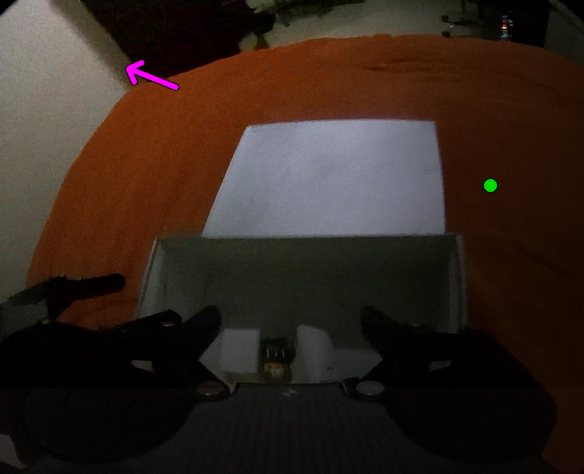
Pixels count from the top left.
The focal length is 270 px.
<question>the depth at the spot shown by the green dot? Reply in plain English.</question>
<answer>The camera is 355 mm from the spot shown by the green dot.</answer>
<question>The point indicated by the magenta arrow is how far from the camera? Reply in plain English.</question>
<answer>1134 mm.</answer>
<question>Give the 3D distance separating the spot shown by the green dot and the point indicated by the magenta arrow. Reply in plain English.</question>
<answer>About 1826 mm apart.</answer>
